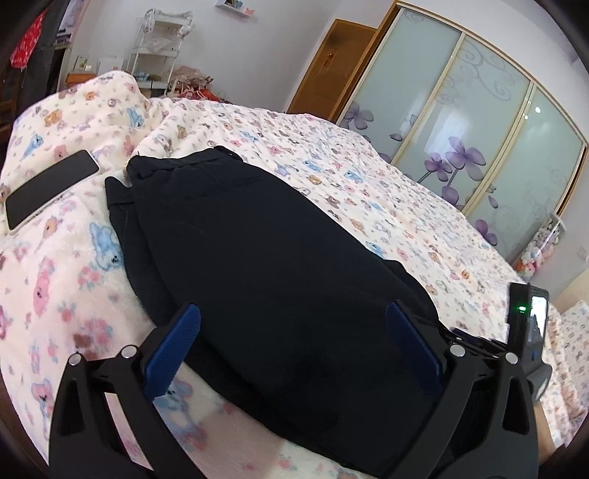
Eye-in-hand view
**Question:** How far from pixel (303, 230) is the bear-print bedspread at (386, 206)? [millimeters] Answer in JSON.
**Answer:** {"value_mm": 363}

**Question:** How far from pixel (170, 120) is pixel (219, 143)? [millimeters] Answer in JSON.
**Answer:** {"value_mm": 109}

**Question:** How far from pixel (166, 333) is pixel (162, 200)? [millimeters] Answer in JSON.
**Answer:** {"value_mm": 145}

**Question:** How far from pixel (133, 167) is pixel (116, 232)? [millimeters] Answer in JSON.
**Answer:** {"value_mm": 98}

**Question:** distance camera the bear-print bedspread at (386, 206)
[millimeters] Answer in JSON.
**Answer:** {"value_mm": 510}

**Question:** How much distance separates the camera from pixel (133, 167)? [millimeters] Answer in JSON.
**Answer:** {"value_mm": 196}

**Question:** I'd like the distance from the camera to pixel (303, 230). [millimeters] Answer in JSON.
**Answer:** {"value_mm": 226}

